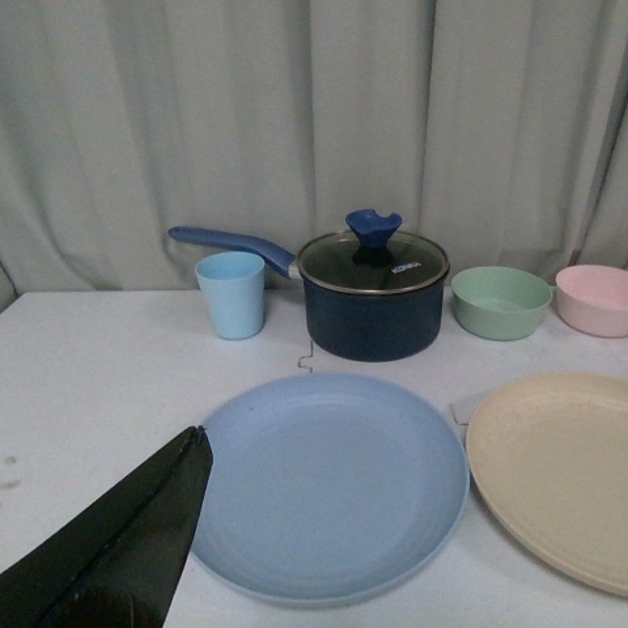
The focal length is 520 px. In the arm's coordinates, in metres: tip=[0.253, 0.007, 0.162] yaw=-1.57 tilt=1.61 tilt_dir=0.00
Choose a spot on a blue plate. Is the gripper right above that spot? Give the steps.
Blue plate: at (326, 486)
Spot straight below the gripper: below the image
Error right in the image ≈ -0.033 m
Error up in the image ≈ 0.231 m
Image right, in the arm's axes = (cos(yaw), sin(yaw)) = (cos(-1.57), sin(-1.57)) = (0.001, -1.000)
Image up, in the arm's axes = (-sin(yaw), cos(yaw)) = (1.000, 0.001)
Move = error right × image right + error up × image up = -0.033 × (0.001, -1.000) + 0.231 × (1.000, 0.001) = (0.231, 0.033) m
New position = tip + move = (0.253, 0.007) + (0.231, 0.033) = (0.484, 0.040) m
Length of the move = √(0.231² + 0.033²) = 0.233 m
Lined up (within 0.02 m)? 0.233 ≥ 0.02, so no
